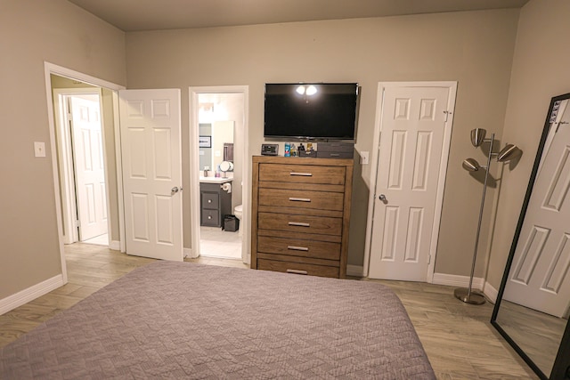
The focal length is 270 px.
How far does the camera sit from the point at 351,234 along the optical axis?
3.16 meters

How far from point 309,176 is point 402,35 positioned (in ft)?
5.78

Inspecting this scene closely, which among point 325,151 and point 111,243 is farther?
point 111,243

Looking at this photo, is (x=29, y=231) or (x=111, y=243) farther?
(x=111, y=243)

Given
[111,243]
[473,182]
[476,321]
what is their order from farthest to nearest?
[111,243]
[473,182]
[476,321]

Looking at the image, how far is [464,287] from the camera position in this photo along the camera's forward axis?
2.99 metres

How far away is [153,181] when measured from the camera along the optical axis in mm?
3400

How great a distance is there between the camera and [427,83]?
9.18ft

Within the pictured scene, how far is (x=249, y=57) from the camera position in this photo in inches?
122

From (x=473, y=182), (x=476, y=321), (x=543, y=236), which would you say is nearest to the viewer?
(x=543, y=236)

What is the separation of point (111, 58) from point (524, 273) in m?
4.66

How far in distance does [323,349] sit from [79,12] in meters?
3.75

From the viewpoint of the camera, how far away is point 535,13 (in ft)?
7.86

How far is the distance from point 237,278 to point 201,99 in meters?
4.14

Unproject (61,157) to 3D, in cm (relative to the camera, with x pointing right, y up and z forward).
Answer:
(-315, 45, 382)

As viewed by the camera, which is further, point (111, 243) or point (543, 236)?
point (111, 243)

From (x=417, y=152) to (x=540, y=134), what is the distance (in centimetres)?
97

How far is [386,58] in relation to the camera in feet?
9.35

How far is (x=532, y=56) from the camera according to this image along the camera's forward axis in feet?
7.95

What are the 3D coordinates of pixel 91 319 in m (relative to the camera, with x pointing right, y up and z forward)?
(-0.85, -0.57, 1.19)

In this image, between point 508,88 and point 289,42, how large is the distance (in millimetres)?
2305

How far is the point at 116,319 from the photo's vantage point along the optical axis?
1.20m

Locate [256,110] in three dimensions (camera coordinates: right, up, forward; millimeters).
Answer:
(-338, 925, 3160)
